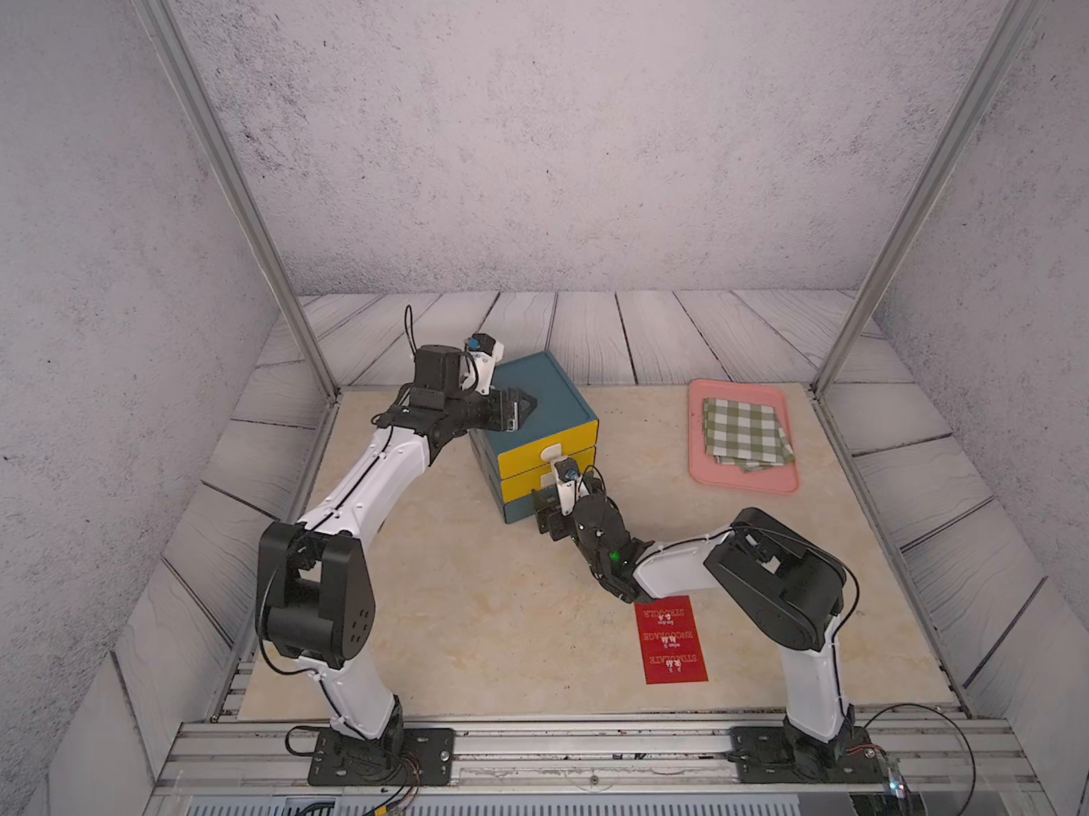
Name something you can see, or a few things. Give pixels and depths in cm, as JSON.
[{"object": "green checked cloth", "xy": [742, 434], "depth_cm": 112.5}, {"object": "pink tray", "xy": [783, 478], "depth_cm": 106.4}]
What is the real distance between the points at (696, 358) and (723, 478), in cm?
30.6
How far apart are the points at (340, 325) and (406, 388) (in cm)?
54.2
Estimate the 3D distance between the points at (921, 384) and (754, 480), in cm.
33.9
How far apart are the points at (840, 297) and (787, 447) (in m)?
0.334
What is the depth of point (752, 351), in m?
1.202
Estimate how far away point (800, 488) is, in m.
1.046
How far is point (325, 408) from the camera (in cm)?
126.9
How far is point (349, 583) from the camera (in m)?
0.468
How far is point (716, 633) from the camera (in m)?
0.866
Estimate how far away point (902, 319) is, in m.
0.998
